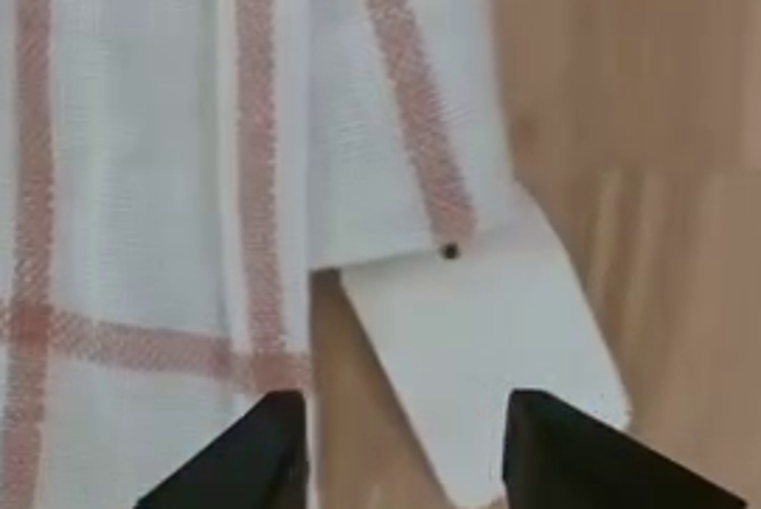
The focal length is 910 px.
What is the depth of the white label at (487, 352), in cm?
16.4
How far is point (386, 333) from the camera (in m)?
0.16
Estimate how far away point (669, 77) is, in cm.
16.4
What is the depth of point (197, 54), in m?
0.15
